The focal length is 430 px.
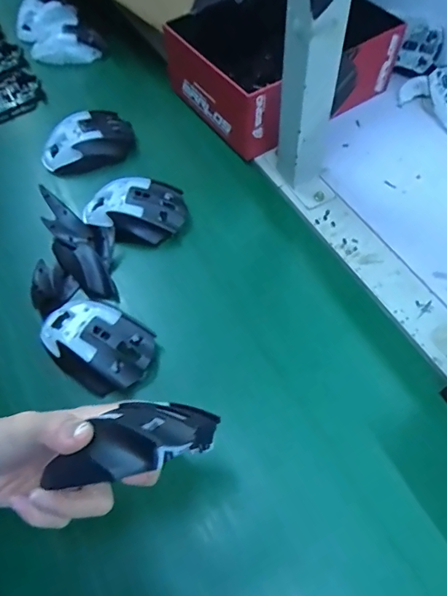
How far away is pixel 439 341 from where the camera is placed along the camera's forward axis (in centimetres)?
39.9

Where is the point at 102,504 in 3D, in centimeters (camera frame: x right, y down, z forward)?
(-7.6, 12.9, 26.6)

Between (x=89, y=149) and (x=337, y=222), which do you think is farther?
(x=89, y=149)

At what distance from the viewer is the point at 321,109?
41.8cm

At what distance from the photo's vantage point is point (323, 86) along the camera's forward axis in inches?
15.55

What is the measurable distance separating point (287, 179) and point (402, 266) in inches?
6.33

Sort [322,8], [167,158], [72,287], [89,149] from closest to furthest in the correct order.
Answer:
[322,8] → [72,287] → [89,149] → [167,158]

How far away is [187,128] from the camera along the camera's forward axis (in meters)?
0.59

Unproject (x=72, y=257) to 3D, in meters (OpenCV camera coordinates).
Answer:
(-0.160, -0.043, 0.451)

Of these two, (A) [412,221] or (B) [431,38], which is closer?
(A) [412,221]

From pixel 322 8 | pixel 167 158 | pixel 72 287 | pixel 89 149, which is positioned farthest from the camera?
pixel 167 158

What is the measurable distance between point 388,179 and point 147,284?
0.32 m

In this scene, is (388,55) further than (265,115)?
Yes

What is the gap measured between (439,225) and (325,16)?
249 mm

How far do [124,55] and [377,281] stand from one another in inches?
25.21

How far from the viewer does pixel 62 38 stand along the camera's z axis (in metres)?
0.65

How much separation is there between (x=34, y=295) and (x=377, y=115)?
0.48 meters

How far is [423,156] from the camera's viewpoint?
516 mm

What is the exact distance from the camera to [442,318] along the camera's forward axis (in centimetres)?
41.0

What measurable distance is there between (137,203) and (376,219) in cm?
26.3

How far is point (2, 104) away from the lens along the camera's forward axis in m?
0.64

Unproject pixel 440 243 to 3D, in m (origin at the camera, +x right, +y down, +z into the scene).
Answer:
(0.232, -0.058, 0.455)

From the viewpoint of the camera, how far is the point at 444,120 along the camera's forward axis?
0.53m
